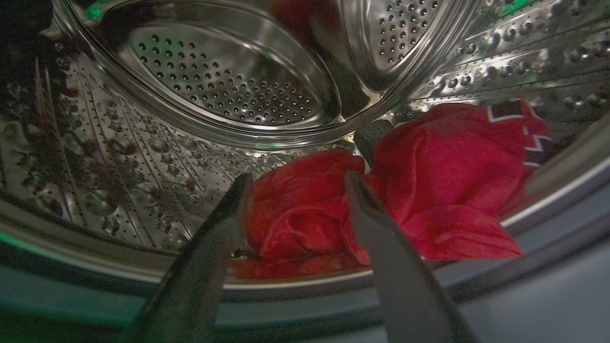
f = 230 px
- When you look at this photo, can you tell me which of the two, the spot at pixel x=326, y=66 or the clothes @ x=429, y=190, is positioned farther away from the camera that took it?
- The spot at pixel x=326, y=66.
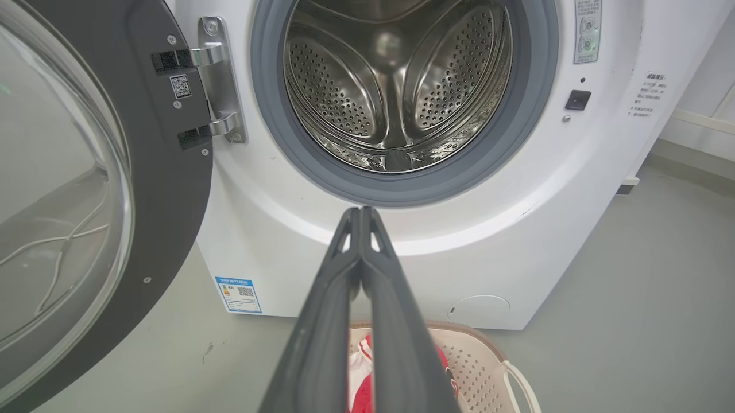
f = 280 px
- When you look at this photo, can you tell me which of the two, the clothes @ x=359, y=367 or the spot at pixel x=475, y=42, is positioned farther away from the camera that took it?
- The spot at pixel x=475, y=42.
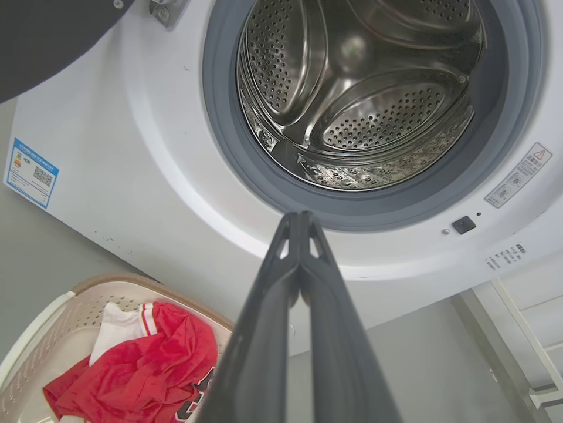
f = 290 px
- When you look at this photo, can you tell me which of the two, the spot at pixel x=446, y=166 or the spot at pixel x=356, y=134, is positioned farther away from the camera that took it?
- The spot at pixel x=356, y=134.
